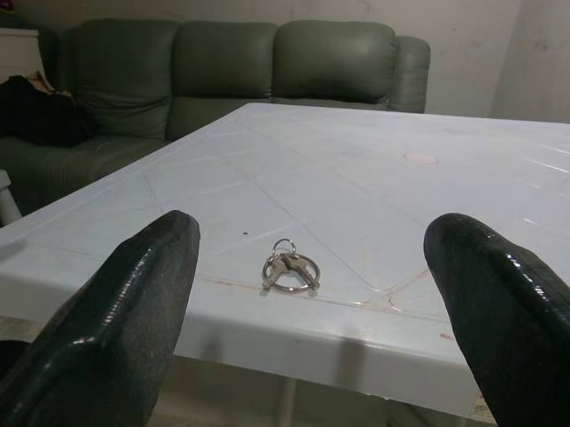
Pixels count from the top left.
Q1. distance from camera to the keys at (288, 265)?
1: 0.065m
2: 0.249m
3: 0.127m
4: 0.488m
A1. 2

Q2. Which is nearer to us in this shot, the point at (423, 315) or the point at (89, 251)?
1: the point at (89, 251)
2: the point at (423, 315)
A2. 2

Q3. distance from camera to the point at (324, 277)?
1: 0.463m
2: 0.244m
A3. 2

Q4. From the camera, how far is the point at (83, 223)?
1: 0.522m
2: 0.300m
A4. 2

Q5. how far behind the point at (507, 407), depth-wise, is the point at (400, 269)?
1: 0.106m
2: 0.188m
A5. 2

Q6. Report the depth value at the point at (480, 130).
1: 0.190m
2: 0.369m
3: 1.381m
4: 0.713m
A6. 4

